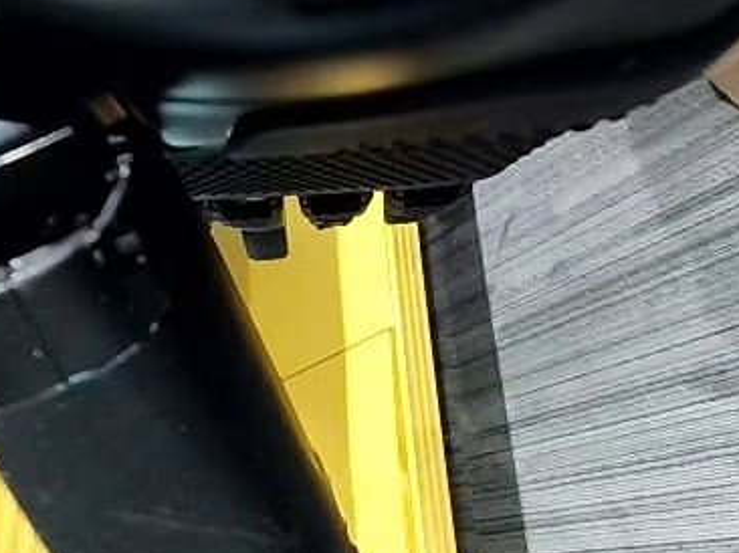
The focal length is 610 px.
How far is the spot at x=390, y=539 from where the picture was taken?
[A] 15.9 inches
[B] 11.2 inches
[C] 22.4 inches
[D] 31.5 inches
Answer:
[C] 22.4 inches
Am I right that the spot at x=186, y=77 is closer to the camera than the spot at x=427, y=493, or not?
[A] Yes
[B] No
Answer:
[A] Yes
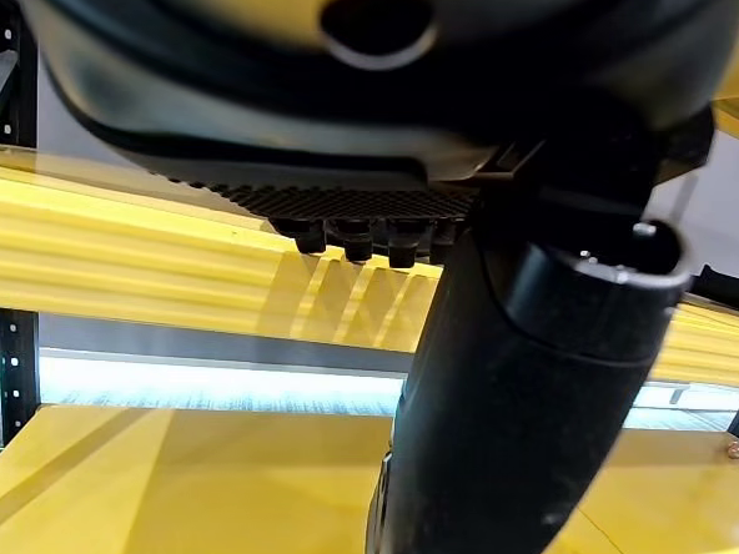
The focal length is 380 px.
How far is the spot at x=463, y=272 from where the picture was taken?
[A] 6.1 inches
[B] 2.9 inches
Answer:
[B] 2.9 inches
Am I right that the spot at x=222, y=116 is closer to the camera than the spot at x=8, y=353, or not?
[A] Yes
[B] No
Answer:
[A] Yes
